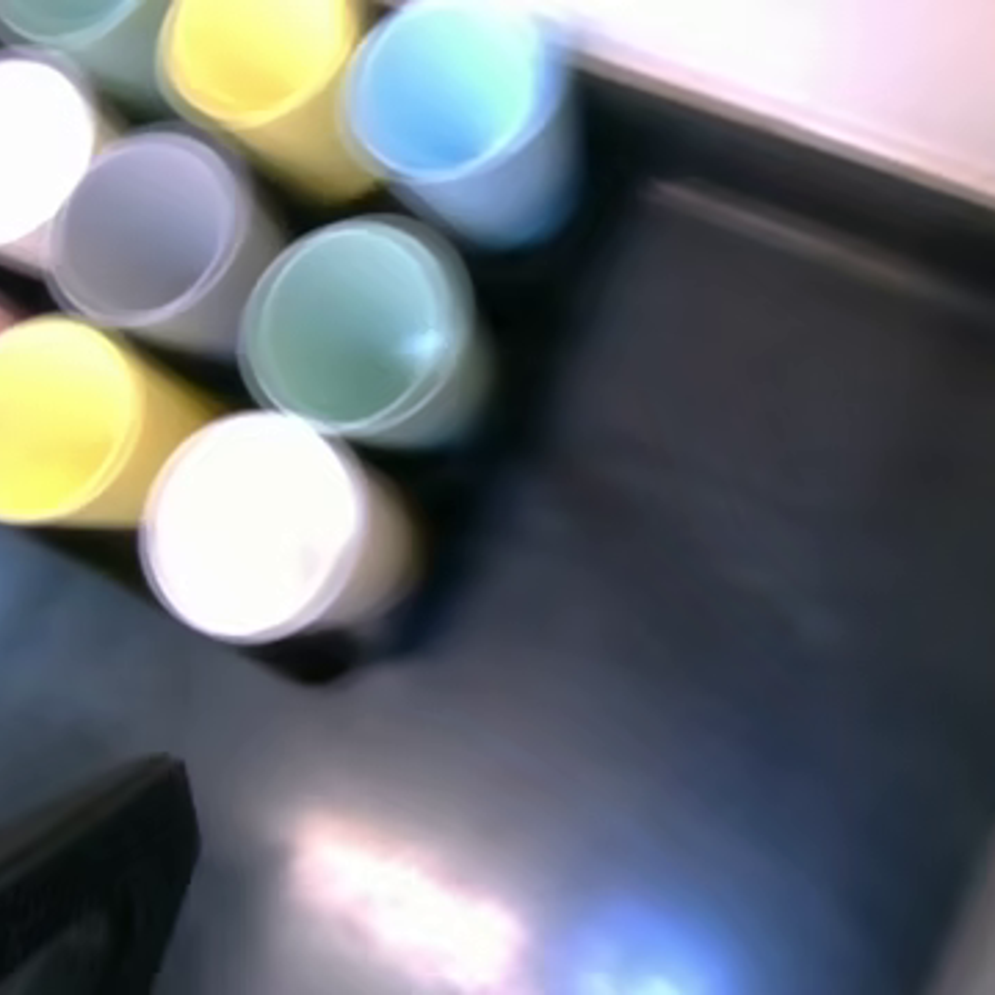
Prompt: how far left or right do the fingers have to go to be in line with the white cup near x=280, y=543
Report lengths in meters.
Response: left 0.125 m

Prompt: My fingers vs the green cup near x=366, y=357: how far apart, left to right? Report lengths in meters.
Response: left 0.108 m

Prompt: My fingers vs the yellow cup near x=64, y=427: how far apart, left to right? Report lengths in meters.
Response: left 0.221 m

Prompt: Given the gripper's current pointing direction, how far ahead of the fingertips is the green cup near x=366, y=357? Report lengths in meters.
Response: about 0.268 m

